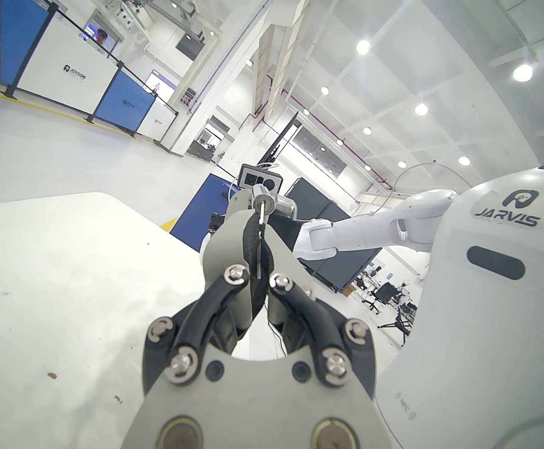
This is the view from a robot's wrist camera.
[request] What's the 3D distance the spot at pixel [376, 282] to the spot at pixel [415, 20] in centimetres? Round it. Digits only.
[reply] 524
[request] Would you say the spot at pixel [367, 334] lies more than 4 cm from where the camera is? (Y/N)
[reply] Y
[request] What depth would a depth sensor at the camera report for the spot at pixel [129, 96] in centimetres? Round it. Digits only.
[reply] 370
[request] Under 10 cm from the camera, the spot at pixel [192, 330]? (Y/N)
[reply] Y
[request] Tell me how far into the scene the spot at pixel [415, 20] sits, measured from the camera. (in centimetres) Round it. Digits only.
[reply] 246
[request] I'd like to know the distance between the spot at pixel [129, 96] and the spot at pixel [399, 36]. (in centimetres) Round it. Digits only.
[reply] 472
